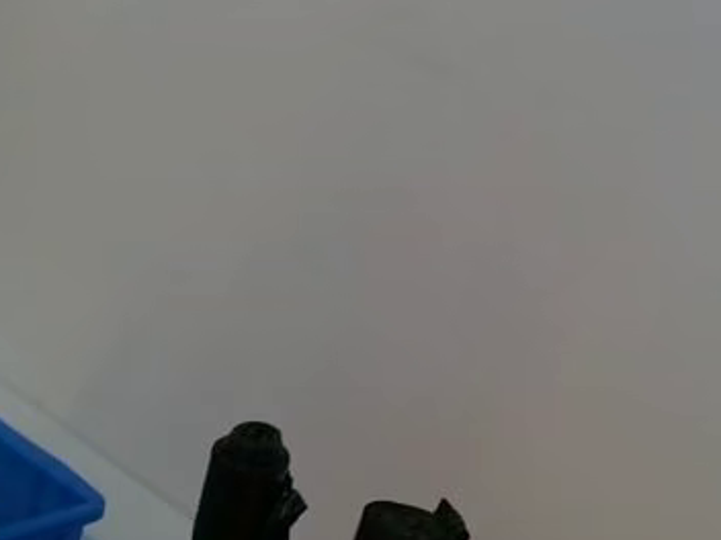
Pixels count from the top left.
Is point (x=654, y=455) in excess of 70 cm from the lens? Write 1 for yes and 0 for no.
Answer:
0
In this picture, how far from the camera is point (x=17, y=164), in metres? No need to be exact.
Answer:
Approx. 0.69 m
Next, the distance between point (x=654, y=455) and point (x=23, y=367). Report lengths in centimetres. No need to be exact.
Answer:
Approx. 52 cm
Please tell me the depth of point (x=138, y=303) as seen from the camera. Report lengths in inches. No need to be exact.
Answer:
Approx. 24 in
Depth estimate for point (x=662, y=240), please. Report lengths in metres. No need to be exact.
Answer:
Approx. 0.40 m
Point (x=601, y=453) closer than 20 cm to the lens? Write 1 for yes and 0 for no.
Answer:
0
